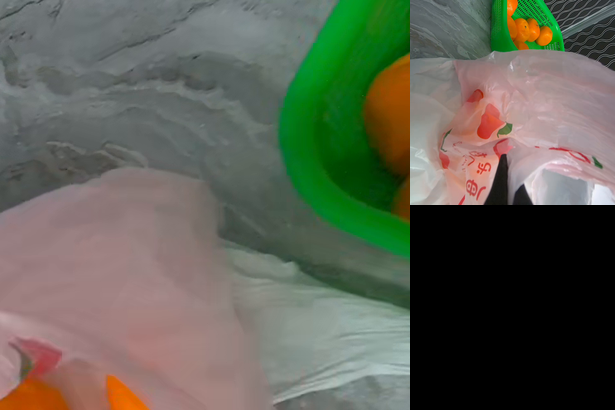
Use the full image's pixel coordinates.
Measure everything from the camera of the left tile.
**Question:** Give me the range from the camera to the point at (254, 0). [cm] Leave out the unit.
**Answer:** 50.8

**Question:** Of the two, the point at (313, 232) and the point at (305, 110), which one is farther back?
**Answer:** point at (313, 232)

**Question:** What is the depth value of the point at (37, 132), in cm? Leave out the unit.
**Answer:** 48.3

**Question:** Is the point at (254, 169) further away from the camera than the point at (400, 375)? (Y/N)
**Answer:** Y

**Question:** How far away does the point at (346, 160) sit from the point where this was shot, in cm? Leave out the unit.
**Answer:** 38.7

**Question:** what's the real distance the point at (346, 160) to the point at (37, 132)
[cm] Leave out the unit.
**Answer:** 25.8

